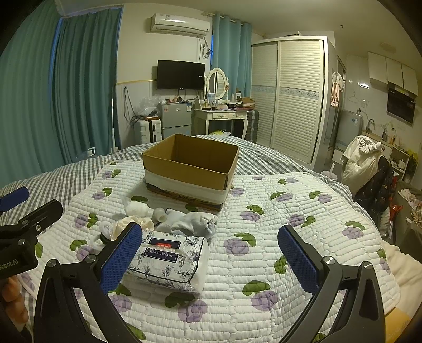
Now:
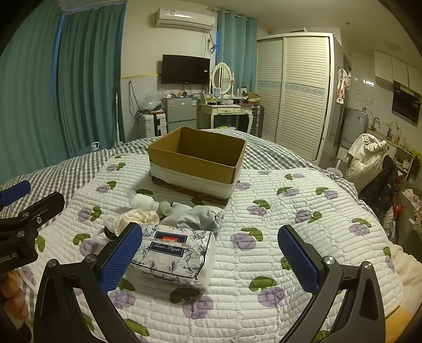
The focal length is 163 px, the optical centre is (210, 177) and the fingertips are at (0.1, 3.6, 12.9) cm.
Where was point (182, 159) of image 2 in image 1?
[175, 166]
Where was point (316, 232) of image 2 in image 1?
[309, 236]
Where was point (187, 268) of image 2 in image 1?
[181, 273]
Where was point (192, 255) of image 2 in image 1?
[185, 260]
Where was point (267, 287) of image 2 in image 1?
[261, 291]
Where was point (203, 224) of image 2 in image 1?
[196, 230]
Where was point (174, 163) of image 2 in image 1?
[168, 170]
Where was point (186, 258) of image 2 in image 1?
[179, 264]
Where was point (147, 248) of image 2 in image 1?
[142, 254]
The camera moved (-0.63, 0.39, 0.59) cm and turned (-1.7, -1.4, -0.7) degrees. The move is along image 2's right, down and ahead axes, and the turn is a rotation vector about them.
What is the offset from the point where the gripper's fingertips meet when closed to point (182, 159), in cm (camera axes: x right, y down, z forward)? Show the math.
In image 1: (175, 166)
Lens distortion: small
Corrected for the turn = (175, 166) rotated by (1.7, 1.4, 0.7) degrees = (179, 161)
Parallax in x = 179 − 182 = -3 px, too small to triangulate
Depth by eye ≈ 36.0 cm
Right of the camera ≈ -6.4 cm
Down from the camera ≈ -3.9 cm
From the fingertips = (right, down, depth) − fingertips = (-6.4, -3.9, 36.0) − (0.1, 3.6, 12.9) = (-6.5, -7.5, 23.1) cm
If I closed now, would that point be between the fingertips? no
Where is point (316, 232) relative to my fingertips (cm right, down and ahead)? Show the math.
In image 1: (309, 236)
Lens distortion: too large to triangulate
Depth by eye ≈ 26.2 cm
Right of the camera ≈ 21.2 cm
Down from the camera ≈ 11.1 cm
From the fingertips = (right, down, depth) − fingertips = (21.2, 11.1, 26.2) − (0.1, 3.6, 12.9) = (21.1, 7.5, 13.3) cm
If I closed now, would that point be between the fingertips? no
